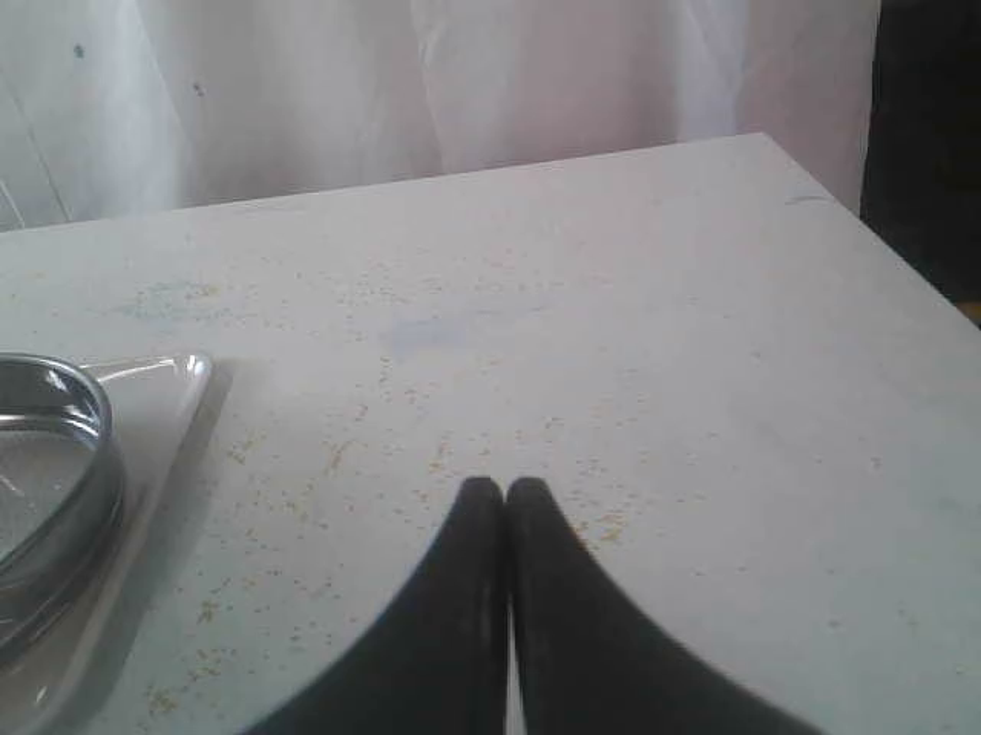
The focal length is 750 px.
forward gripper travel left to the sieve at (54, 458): 25.6 cm
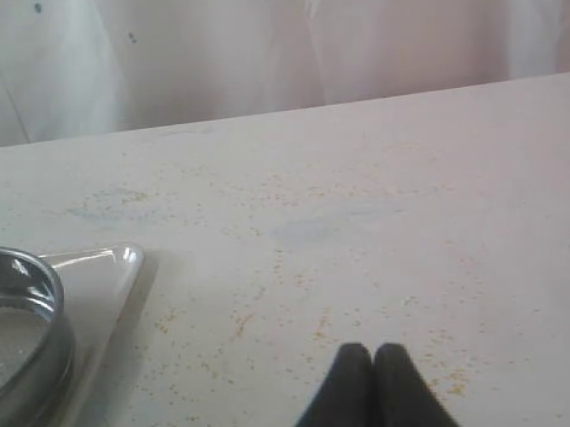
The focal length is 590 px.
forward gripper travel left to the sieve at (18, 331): 25.3 cm
